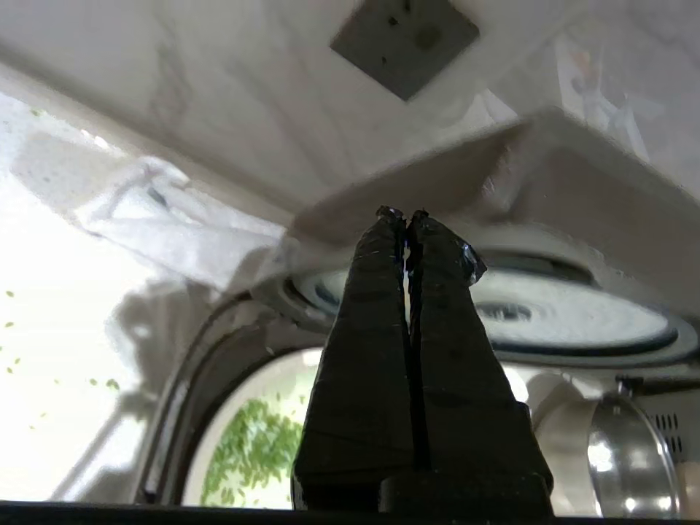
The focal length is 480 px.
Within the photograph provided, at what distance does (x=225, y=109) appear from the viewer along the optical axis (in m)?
0.499

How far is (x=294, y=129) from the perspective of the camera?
517 mm

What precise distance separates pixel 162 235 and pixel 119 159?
9.7 centimetres

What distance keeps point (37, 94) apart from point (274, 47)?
25.7 centimetres

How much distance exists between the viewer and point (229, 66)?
1.504 feet

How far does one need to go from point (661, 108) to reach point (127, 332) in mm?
566

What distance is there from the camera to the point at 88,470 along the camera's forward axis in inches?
15.81

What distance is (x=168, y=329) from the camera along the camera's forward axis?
47.8cm

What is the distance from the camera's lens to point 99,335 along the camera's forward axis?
443 millimetres

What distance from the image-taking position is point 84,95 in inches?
19.59

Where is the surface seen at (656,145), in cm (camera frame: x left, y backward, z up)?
(-32.8, -50.6, 12.5)

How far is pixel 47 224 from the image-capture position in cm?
45.3

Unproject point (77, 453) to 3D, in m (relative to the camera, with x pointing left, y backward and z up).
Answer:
(0.231, -0.401, -0.162)

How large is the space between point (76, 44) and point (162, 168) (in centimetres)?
13.4

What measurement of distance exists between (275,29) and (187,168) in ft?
0.650

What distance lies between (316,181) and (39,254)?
11.69 inches

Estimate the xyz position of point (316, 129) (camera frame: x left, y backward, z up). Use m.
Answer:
(0.037, -0.512, 0.142)

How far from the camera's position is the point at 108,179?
501 mm
